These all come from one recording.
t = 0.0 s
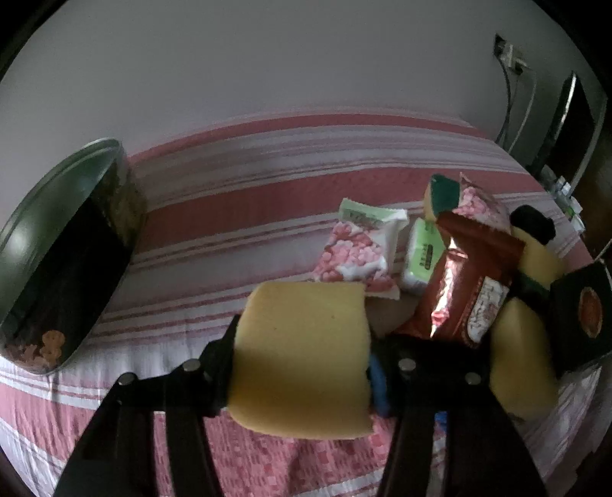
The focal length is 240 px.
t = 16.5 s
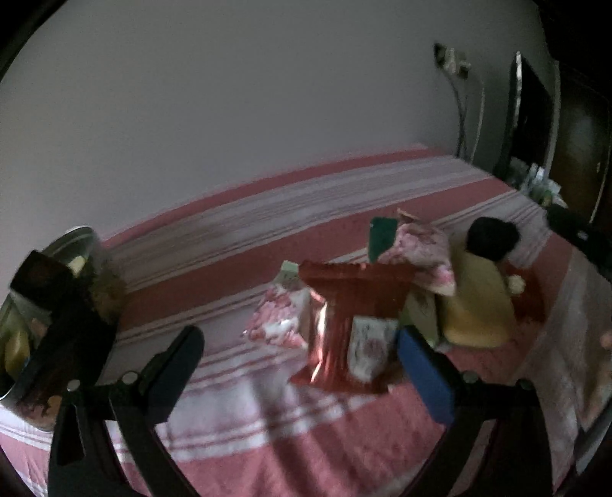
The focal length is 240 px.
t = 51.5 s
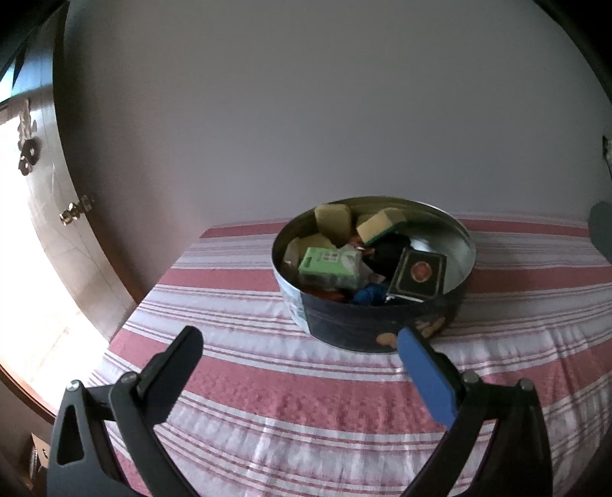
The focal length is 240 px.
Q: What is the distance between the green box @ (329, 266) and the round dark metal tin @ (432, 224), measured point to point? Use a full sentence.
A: The straight-line distance between the green box @ (329, 266) and the round dark metal tin @ (432, 224) is 198 millimetres.
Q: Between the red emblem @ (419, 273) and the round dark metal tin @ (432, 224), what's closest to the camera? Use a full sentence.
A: Between the round dark metal tin @ (432, 224) and the red emblem @ (419, 273), the nearer to the camera turns out to be the red emblem.
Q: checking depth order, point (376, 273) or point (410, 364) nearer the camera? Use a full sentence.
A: Out of point (376, 273) and point (410, 364), closest to the camera is point (410, 364).
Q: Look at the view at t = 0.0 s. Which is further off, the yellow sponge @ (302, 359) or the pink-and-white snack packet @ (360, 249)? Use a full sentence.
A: Of the yellow sponge @ (302, 359) and the pink-and-white snack packet @ (360, 249), the more distant from the viewpoint is the pink-and-white snack packet.
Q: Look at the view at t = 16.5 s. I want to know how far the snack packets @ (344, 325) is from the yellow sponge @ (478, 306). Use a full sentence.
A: In the real scene, the snack packets @ (344, 325) and the yellow sponge @ (478, 306) are separated by 108 millimetres, point to point.
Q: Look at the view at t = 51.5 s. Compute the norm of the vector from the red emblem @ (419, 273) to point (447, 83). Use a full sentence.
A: As the crow flies, the red emblem @ (419, 273) to point (447, 83) is 390 millimetres.
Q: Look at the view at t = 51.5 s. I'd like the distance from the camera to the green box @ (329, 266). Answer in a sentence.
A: The distance between the camera and the green box @ (329, 266) comes out to 272 millimetres.
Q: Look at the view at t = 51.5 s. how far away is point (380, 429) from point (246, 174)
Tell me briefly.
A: The distance from point (246, 174) to point (380, 429) is 534 millimetres.
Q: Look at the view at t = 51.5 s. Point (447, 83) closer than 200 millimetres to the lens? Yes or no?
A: no
